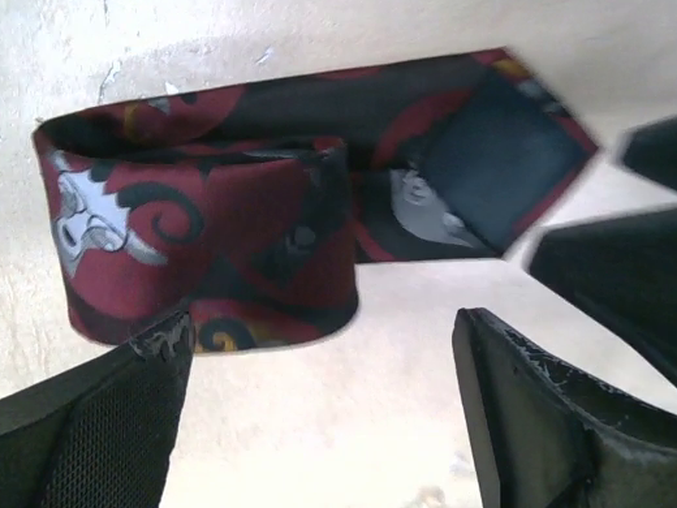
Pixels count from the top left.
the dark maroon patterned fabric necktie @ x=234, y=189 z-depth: 15.0 cm
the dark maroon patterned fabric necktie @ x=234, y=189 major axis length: 18.4 cm
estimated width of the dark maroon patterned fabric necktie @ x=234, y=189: 9.0 cm
